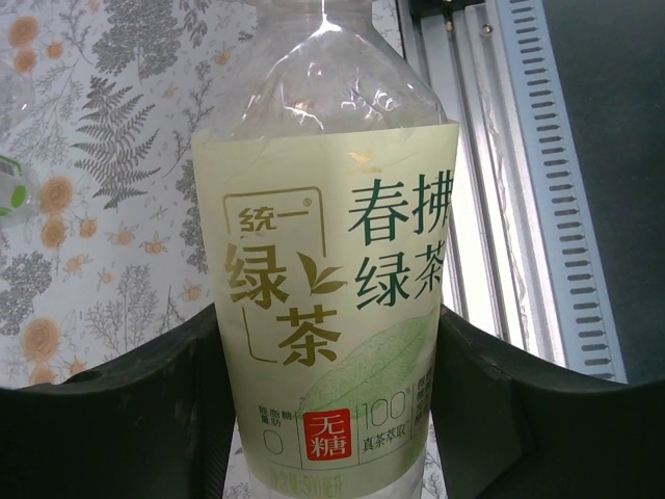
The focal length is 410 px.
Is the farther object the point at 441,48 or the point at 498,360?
the point at 441,48

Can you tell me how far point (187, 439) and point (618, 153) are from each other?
395mm

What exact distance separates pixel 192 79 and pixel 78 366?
30.6 cm

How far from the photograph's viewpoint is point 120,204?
0.408 meters

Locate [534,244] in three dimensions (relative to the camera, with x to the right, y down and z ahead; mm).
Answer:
(172, -5, 339)

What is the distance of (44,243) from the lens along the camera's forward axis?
0.413 meters

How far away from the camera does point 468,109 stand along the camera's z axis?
0.370m

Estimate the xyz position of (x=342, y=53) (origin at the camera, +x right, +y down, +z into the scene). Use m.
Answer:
(0.003, -0.044, 0.091)

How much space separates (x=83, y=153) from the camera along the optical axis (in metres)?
0.426

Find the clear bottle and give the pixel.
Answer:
(333,261)

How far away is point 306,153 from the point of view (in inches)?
3.11

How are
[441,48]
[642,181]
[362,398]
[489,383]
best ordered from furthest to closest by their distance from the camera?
[441,48] > [642,181] > [362,398] > [489,383]

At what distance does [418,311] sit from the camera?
9.9 centimetres

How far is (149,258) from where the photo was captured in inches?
15.41

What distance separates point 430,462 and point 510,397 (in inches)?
11.67

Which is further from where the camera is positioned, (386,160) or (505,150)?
(505,150)

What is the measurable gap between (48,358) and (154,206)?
0.582ft

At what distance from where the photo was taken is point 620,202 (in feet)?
1.098
